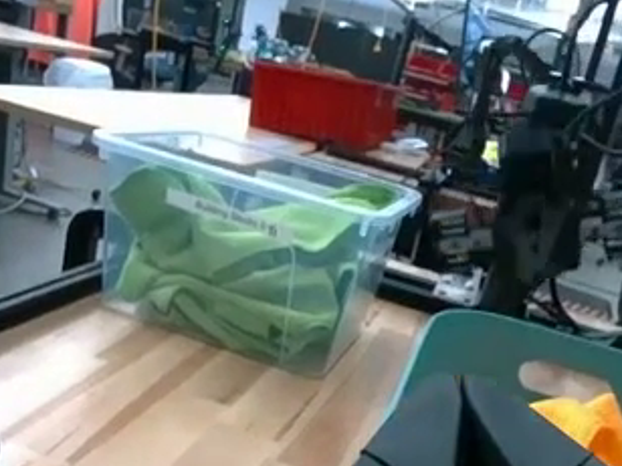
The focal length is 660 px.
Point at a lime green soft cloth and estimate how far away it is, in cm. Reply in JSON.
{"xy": [241, 283], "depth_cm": 53.8}
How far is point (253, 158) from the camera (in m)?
0.67
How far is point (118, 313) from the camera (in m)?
0.56
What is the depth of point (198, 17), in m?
4.99
